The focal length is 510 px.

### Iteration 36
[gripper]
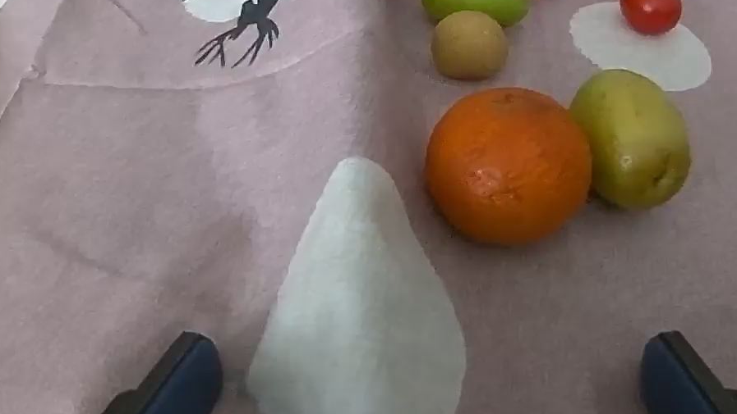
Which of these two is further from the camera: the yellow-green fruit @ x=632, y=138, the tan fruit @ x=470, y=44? tan fruit

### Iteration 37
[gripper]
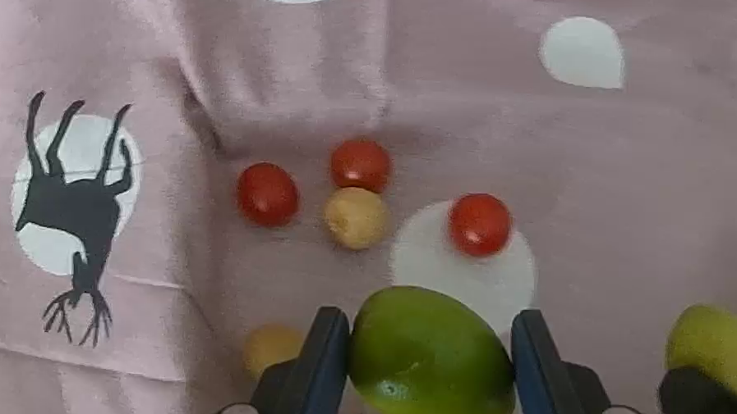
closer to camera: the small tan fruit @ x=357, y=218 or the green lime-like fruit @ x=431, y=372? green lime-like fruit

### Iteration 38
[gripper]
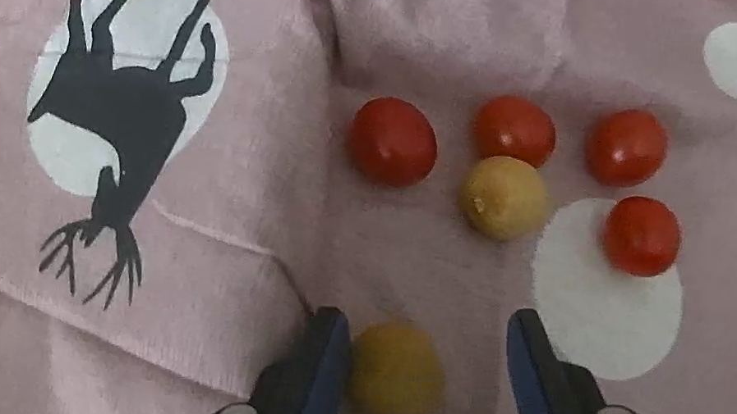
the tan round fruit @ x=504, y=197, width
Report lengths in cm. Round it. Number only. 3
